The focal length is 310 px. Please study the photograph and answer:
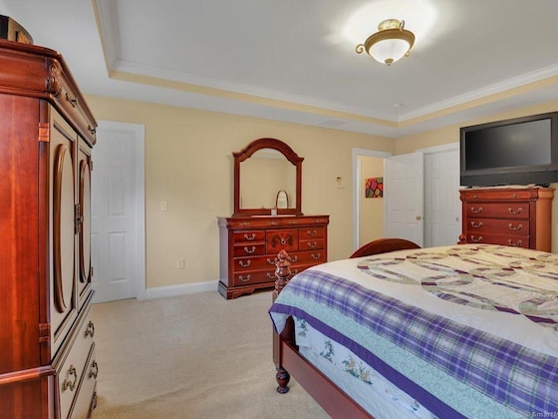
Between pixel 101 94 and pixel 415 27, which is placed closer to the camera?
pixel 415 27

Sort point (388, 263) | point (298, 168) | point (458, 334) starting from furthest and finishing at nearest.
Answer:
point (298, 168), point (388, 263), point (458, 334)

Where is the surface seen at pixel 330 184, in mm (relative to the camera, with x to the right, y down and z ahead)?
(851, -418, 4981)

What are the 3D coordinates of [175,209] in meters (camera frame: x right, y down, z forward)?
(-1.28, -0.01, 3.87)

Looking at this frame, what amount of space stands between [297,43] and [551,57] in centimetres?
245

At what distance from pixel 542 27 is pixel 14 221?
3.52 meters

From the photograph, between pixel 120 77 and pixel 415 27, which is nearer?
pixel 415 27

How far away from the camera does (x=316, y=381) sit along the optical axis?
150cm

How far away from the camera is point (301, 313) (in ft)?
5.14

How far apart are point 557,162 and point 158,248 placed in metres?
4.79

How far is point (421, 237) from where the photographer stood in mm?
4867

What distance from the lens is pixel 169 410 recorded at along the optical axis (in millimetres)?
1739

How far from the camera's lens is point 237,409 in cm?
172

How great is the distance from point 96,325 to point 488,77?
15.7 ft

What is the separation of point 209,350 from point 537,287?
2142 millimetres

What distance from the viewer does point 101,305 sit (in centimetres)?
350

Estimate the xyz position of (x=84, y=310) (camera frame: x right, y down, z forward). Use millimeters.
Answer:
(-904, 471, 1474)

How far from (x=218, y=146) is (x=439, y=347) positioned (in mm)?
3664

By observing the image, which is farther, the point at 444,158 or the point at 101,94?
the point at 444,158

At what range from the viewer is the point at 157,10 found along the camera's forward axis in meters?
2.26

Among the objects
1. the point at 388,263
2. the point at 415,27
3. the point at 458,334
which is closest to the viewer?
the point at 458,334

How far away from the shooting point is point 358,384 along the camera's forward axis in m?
1.27

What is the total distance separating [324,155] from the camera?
493 cm
